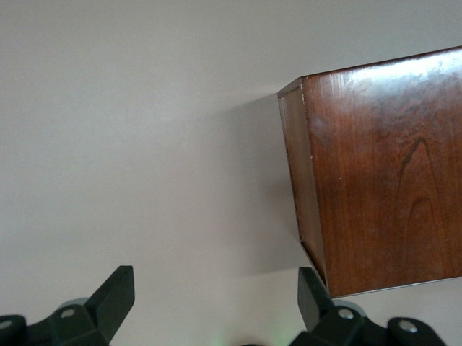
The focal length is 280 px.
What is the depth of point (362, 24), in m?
0.563
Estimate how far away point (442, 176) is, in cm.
40.5
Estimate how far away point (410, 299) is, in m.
0.673
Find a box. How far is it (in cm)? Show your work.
Position in the image: (382, 181)
Opposite edges: (368, 65), (402, 284)
Apparent span = √((402 − 368)² + (284 − 65)²) = 222 px
Real span ≈ 33.6 cm
Distance from the camera = focal length × real span ÷ apparent span = 280 × 33.6 ÷ 222 = 42.4 cm
